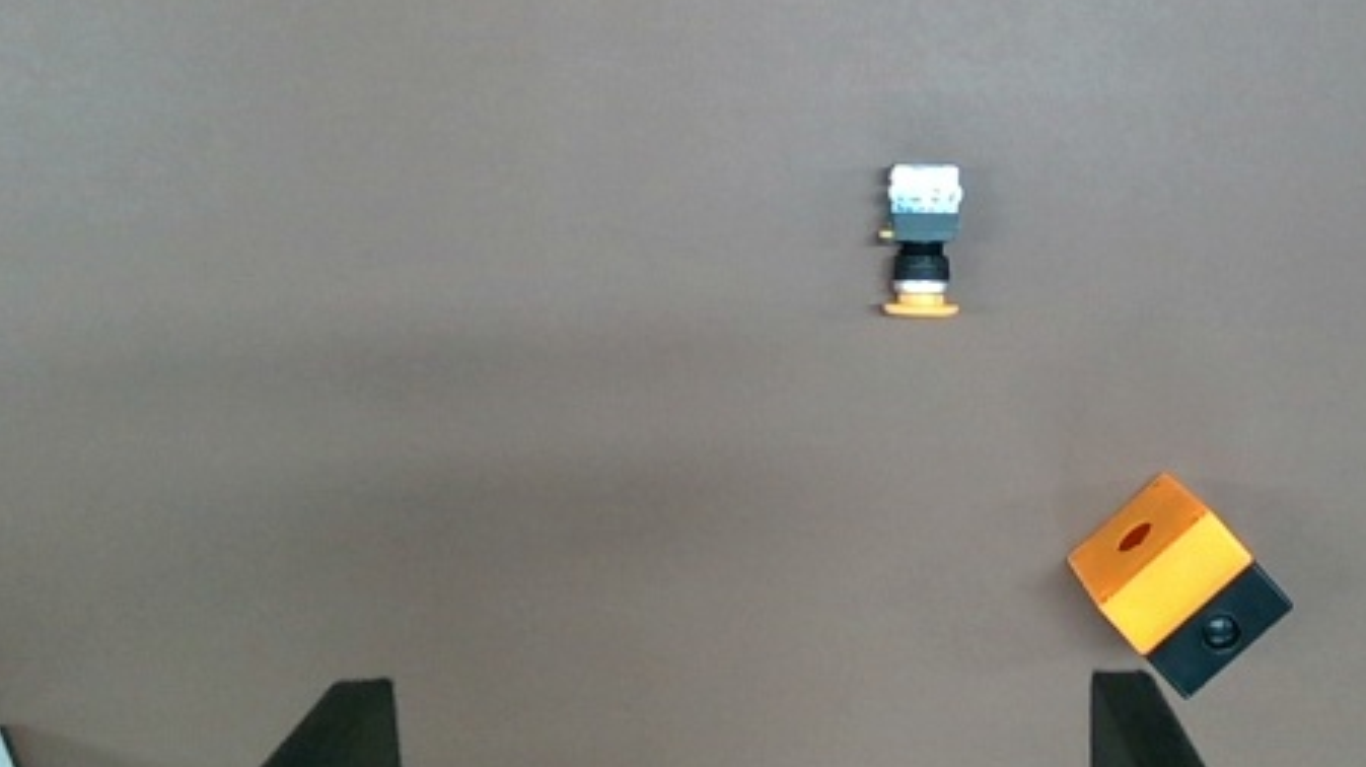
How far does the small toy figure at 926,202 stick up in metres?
0.024 meters.
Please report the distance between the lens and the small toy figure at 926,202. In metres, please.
0.596 meters.
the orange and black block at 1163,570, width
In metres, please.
0.088 meters.
